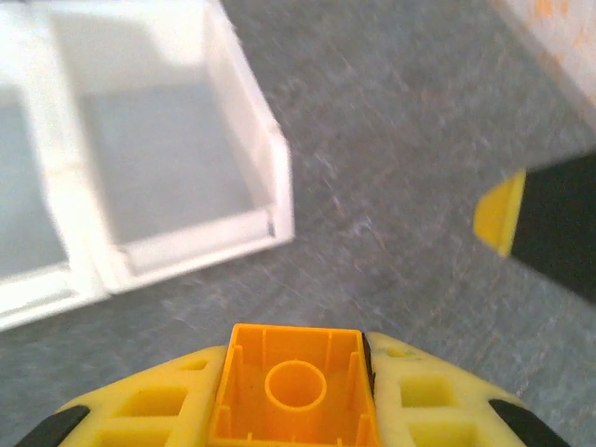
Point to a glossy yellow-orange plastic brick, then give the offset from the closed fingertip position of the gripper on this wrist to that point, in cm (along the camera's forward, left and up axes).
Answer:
[295,397], offset (-2.0, 0.1, 0.0)

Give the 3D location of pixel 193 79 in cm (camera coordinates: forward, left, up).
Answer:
(30.9, 8.5, 12.3)

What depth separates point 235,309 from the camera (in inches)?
10.02

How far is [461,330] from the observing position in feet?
0.95

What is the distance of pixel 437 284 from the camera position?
300 millimetres

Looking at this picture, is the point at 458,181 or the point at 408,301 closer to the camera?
the point at 408,301

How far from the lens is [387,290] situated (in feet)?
0.94

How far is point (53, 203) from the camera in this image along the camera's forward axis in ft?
0.58

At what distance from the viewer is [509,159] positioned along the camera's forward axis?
1.252ft

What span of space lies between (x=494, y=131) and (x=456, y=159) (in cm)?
7.2

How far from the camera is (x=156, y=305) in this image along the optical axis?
243mm

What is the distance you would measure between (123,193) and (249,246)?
106 millimetres

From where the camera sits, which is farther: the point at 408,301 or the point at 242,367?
the point at 408,301

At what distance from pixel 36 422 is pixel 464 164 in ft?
1.28

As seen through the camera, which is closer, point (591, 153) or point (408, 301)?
point (591, 153)

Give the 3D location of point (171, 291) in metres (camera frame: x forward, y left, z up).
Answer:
(0.249, 0.083, -0.046)

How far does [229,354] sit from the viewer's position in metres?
0.08

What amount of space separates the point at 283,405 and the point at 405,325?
23.2 centimetres
